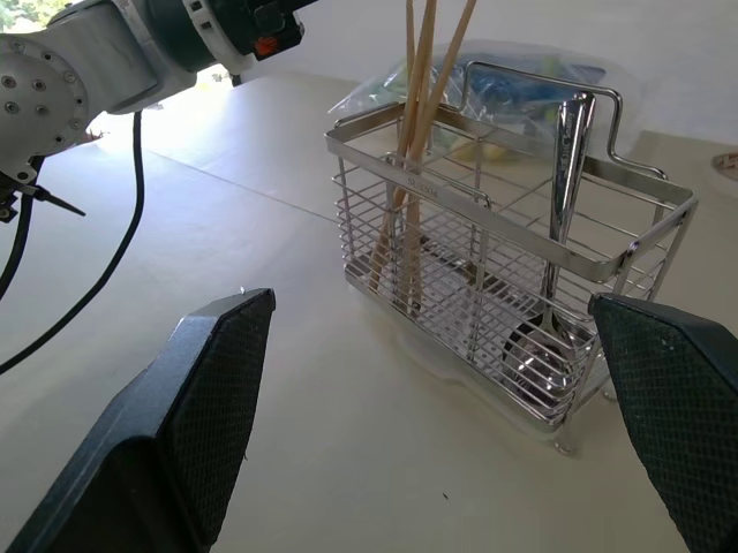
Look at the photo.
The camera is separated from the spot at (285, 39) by 254 mm.
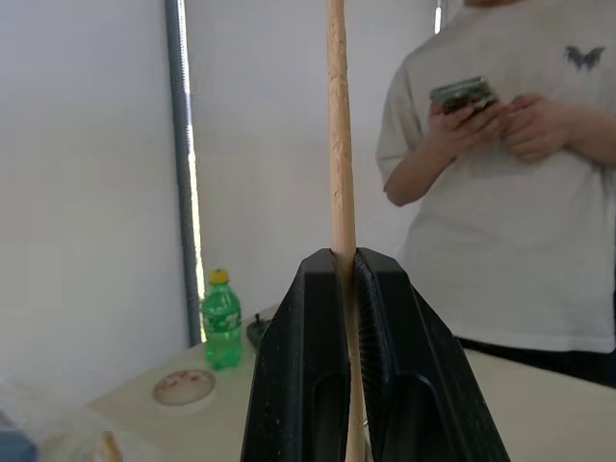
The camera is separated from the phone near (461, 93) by 536 mm.
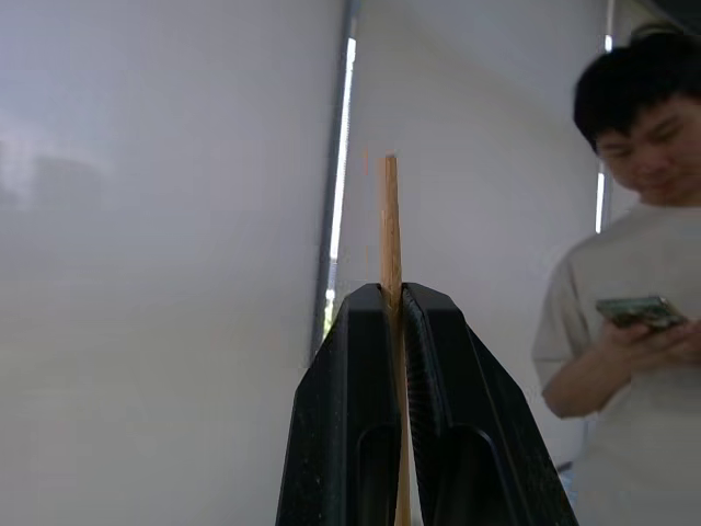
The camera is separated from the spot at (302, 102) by 884 mm.
